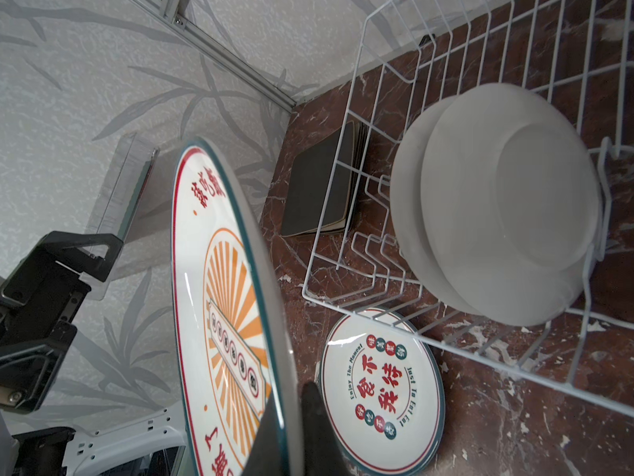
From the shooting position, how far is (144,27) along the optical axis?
2.047 feet

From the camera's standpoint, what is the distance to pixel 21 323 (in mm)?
212

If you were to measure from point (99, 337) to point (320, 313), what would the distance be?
58.7 centimetres

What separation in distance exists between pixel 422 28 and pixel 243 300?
610 millimetres

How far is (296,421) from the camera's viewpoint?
63mm

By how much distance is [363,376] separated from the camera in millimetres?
410

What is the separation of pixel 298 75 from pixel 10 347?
78.8cm

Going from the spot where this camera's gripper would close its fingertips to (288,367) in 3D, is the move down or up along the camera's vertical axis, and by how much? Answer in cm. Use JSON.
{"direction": "up", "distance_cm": 2.3}

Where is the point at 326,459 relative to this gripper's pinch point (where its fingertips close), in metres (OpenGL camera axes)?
(0.012, 0.004, 0.033)

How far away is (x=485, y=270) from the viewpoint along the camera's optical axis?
21.7cm

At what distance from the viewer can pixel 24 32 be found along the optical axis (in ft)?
1.623

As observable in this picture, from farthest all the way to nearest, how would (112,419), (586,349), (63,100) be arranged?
(112,419) → (63,100) → (586,349)

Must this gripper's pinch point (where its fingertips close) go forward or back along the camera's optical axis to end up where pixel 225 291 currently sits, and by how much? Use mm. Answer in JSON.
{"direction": "forward", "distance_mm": 61}

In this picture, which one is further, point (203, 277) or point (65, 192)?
point (65, 192)

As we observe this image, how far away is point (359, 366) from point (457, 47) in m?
0.498

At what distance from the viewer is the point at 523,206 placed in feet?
0.728

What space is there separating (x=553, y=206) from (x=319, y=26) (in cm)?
57.4

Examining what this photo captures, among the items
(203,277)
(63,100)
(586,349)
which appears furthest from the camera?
(63,100)

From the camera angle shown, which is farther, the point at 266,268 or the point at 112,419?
the point at 112,419

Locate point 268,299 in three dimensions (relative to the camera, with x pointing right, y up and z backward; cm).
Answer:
(-1.2, -1.4, -6.4)

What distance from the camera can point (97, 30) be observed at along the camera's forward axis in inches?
22.34

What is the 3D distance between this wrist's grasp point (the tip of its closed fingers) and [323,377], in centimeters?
39.2

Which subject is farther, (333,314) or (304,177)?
(304,177)

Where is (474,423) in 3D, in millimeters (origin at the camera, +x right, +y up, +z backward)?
(170, -191, -311)

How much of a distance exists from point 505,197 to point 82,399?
37.24 inches

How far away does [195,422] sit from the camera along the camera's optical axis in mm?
186

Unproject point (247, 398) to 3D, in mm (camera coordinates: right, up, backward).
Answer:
(-37, -78, -135)
